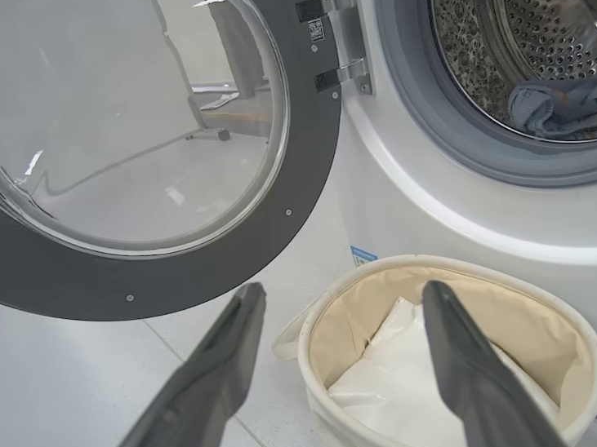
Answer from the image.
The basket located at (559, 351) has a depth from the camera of 38.9cm.
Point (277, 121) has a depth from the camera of 45.2cm.
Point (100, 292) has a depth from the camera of 43.3cm.
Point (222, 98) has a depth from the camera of 42.7cm.
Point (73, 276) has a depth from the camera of 41.7cm.
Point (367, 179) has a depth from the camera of 57.3cm.
